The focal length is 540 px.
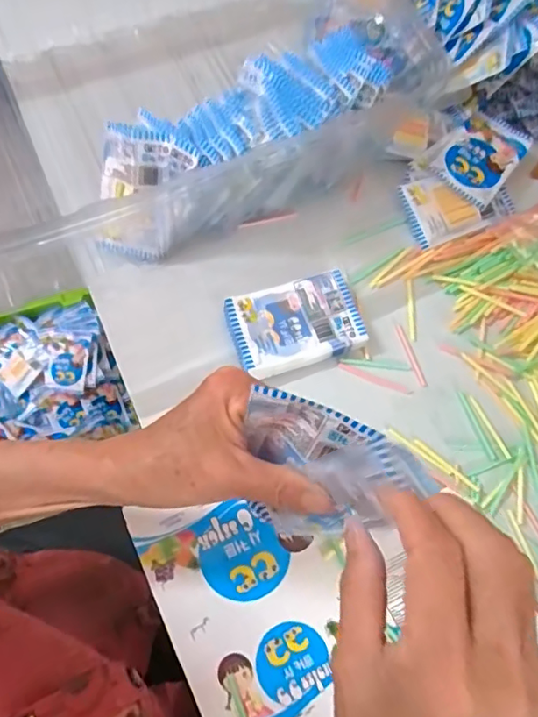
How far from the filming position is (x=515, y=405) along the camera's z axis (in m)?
0.45

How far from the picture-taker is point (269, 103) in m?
0.44

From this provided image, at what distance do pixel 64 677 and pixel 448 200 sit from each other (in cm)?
47.7

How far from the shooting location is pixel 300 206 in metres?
0.51

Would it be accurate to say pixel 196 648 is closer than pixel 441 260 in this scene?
Yes

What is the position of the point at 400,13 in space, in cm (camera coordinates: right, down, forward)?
(14.0, -36.5, 57.2)

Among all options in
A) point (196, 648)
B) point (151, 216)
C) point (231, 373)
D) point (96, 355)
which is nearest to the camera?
point (231, 373)

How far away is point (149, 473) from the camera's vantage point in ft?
0.91

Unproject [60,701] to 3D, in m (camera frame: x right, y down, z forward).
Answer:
(-0.118, 0.194, 0.306)

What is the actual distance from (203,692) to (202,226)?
13.98 inches

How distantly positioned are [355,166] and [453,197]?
9.6cm

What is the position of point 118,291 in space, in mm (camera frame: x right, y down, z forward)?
(-130, -58, 469)

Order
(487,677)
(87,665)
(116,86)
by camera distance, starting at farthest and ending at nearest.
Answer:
1. (116,86)
2. (87,665)
3. (487,677)

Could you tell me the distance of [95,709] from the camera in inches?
12.23

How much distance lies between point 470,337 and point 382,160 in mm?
189

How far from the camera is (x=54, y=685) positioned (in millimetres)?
310

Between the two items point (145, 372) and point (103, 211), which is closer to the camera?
point (103, 211)

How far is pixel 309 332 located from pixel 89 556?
0.933ft

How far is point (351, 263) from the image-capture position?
0.50 metres

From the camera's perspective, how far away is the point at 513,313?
476 mm

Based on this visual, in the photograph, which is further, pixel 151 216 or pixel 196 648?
pixel 151 216

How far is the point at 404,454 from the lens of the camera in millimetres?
243

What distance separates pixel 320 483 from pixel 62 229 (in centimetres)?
22.4
